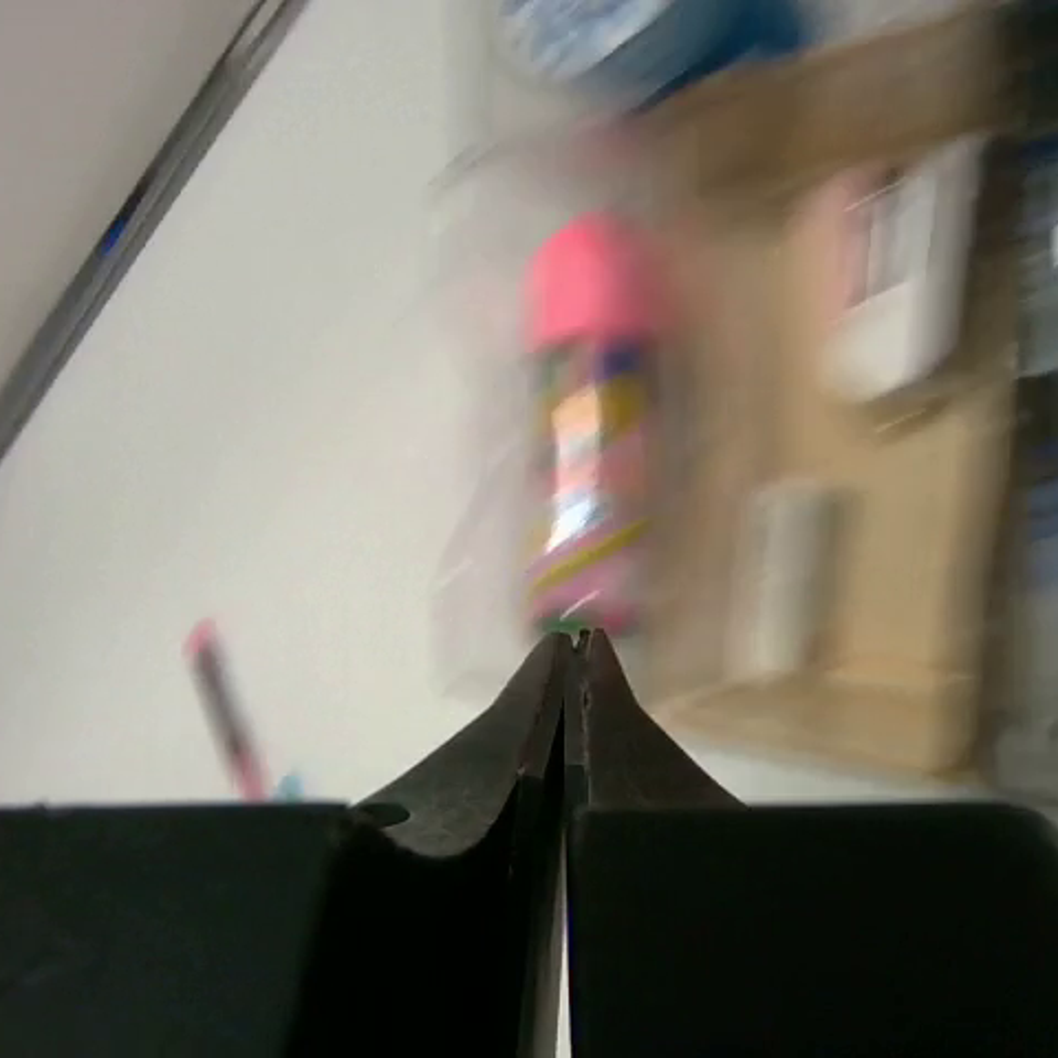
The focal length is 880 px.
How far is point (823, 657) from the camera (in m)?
0.258
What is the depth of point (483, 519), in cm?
34.6
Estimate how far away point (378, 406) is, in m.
0.380
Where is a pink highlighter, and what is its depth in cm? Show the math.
Position in the image: (591, 276)
Edges: (538, 424), (655, 424)
Size in pixels = 655 - 538 = 117 px
Actual size ≈ 3.6 cm
Distance = focal length × actual size / size in pixels = 880 × 3.6 / 117 = 27.1 cm
